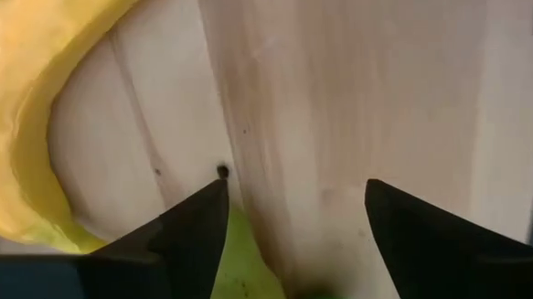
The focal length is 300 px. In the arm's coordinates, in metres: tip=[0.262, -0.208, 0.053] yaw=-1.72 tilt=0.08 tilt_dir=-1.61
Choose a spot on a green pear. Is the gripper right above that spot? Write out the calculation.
Green pear: at (240, 269)
Going straight down, the gripper lands at: (279, 142)
Offset right in the image ≈ -0.023 m
Offset up in the image ≈ -0.056 m
Image right, in the arm's axes = (cos(yaw), sin(yaw)) = (cos(-1.72), sin(-1.72)) = (-0.149, -0.989)
Image up, in the arm's axes = (-sin(yaw), cos(yaw)) = (0.989, -0.149)
Move = offset right * image right + offset up * image up = -0.023 * (-0.149, -0.989) + (-0.056) * (0.989, -0.149) = (-0.052, 0.031) m
Goal = tip + move = (0.262, -0.208) + (-0.052, 0.031) = (0.210, -0.177) m
Length of the move = sqrt((-0.052)^2 + 0.031^2) = 0.061 m
Lined up (within 0.02 m)? 0.061 >= 0.02, so no
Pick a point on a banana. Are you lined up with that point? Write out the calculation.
Banana: at (29, 113)
Going straight down, the gripper lands at: (279, 142)
Offset right in the image ≈ -0.113 m
Offset up in the image ≈ 0.024 m
Image right, in the arm's axes = (cos(yaw), sin(yaw)) = (cos(-1.72), sin(-1.72)) = (-0.149, -0.989)
Image up, in the arm's axes = (-sin(yaw), cos(yaw)) = (0.989, -0.149)
Move = offset right * image right + offset up * image up = -0.113 * (-0.149, -0.989) + 0.024 * (0.989, -0.149) = (0.041, 0.108) m
Goal = tip + move = (0.262, -0.208) + (0.041, 0.108) = (0.303, -0.100) m
Length of the move = sqrt(0.041^2 + 0.108^2) = 0.116 m
Lined up (within 0.02 m)? 0.116 >= 0.02, so no
